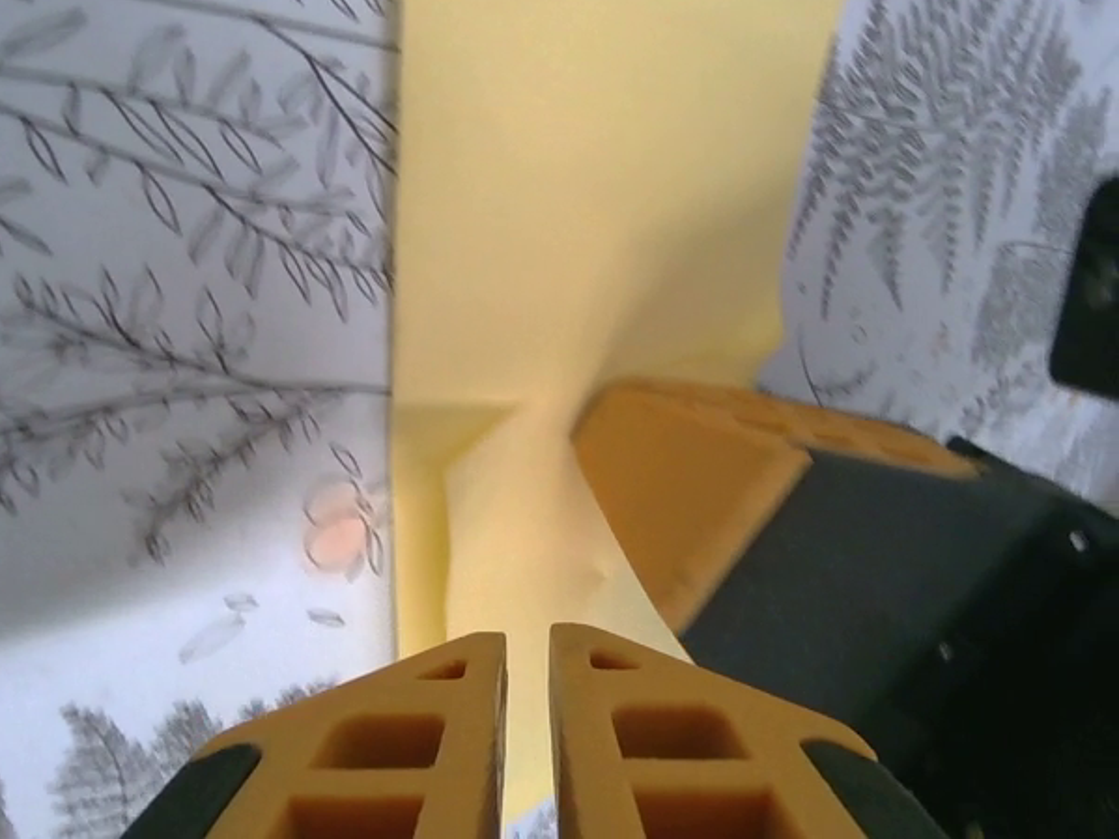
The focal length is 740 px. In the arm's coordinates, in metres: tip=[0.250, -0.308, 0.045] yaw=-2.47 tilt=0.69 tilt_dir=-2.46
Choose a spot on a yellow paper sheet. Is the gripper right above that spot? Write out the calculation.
Yellow paper sheet: pixel (606, 96)
Going straight down, the gripper lands at: (386, 537)
Gap right in the image ≈ 0.046 m
Gap up in the image ≈ 0.064 m
Image right, in the arm's axes = (cos(yaw), sin(yaw)) = (cos(-2.47), sin(-2.47)) = (-0.783, -0.622)
Image up, in the arm's axes = (-sin(yaw), cos(yaw)) = (0.622, -0.783)
Move = gap right × image right + gap up × image up = 0.046 × (-0.783, -0.622) + 0.064 × (0.622, -0.783) = (0.004, -0.079) m
Goal = tip + move = (0.250, -0.308) + (0.004, -0.079) = (0.254, -0.387) m
Distance to move = √(0.004² + (-0.079)²) = 0.079 m
Lined up (within 0.02 m)? 0.079 ≥ 0.02, so no
